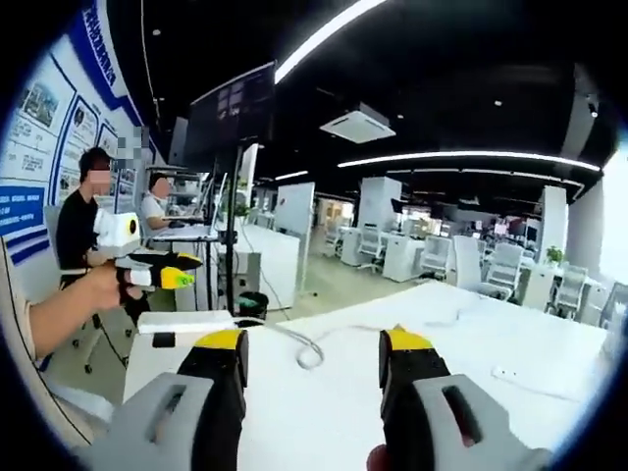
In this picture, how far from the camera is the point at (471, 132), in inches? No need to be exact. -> The camera is 95 in from the point at (471, 132).
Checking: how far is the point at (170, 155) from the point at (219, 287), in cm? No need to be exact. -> Around 125 cm.
